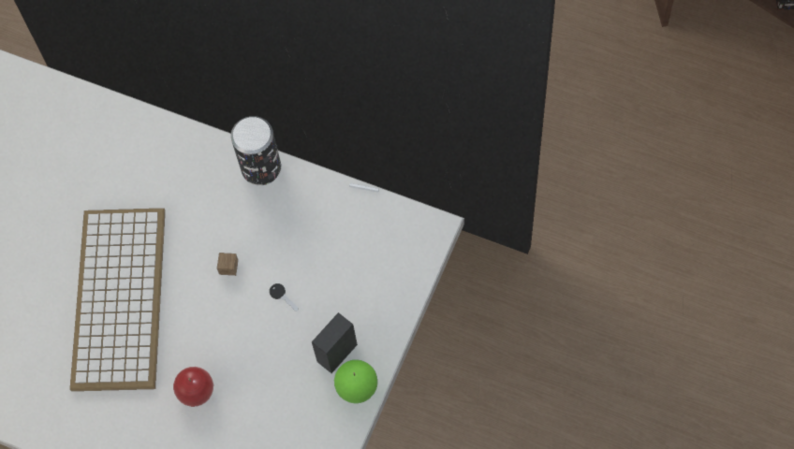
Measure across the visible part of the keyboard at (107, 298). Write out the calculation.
Real size ~ 12.9 cm
Endpoints: (77, 297), (159, 302)
Apparent size = sqrt((159 - 77)**2 + (302 - 297)**2) = 82 px
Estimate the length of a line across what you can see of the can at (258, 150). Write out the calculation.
Real size ~ 6.3 cm
Endpoints: (237, 157), (275, 145)
Apparent size = sqrt((275 - 237)**2 + (157 - 145)**2) = 40 px
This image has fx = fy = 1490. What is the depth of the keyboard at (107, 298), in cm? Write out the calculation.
Depth = focal length * real size / apparent size = 1490 * 12.9 / 82 = 234.4 cm
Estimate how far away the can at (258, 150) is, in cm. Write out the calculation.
Depth = focal length * real size / apparent size = 1490 * 6.3 / 40 = 234.7 cm
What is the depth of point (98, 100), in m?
2.491
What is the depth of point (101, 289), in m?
2.333
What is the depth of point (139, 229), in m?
2.371
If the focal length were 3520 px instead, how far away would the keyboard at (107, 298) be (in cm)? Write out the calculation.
Depth = focal length * real size / apparent size = 3520 * 12.9 / 82 = 553.8 cm
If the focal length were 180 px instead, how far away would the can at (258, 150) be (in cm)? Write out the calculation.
Depth = focal length * real size / apparent size = 180 * 6.3 / 40 = 28.4 cm
